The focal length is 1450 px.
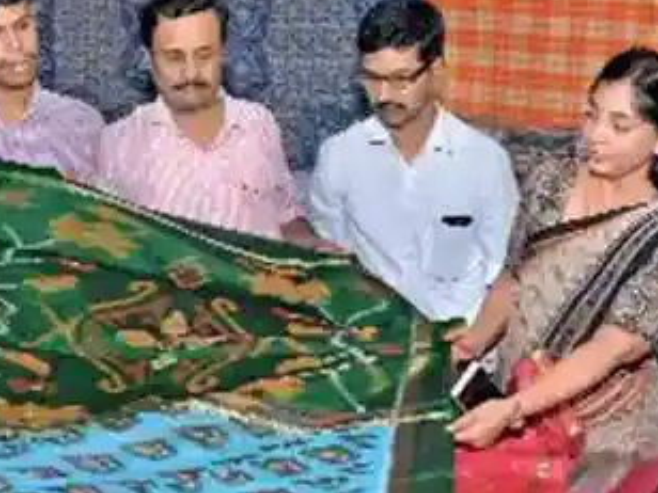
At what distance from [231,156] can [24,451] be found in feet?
4.20

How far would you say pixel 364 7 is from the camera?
534 centimetres

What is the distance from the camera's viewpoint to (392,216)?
11.8ft

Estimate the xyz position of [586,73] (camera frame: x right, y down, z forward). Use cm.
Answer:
(90, -60, 502)

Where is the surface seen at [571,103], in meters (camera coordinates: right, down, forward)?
(0.85, -0.50, 5.06)

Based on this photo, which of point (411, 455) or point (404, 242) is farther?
point (404, 242)

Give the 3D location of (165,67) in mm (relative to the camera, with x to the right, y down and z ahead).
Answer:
(-352, -388, 3148)

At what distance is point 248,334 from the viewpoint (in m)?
2.48

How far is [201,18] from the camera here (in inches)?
122

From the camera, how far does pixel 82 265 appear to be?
8.27 feet

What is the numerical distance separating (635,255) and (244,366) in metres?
0.70

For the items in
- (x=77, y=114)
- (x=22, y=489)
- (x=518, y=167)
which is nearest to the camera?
(x=22, y=489)

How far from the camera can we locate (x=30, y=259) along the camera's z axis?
8.28 ft

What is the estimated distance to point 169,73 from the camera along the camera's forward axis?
10.3ft

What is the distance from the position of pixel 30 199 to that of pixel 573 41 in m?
2.88

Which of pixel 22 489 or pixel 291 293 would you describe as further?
pixel 291 293

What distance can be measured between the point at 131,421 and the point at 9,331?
12.8 inches

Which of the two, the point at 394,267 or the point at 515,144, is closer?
the point at 394,267

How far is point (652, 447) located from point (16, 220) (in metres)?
1.23

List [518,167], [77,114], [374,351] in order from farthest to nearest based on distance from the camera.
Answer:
1. [518,167]
2. [77,114]
3. [374,351]

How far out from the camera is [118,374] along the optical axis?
2387mm

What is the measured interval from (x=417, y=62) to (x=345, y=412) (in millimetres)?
1251

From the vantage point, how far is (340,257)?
102 inches
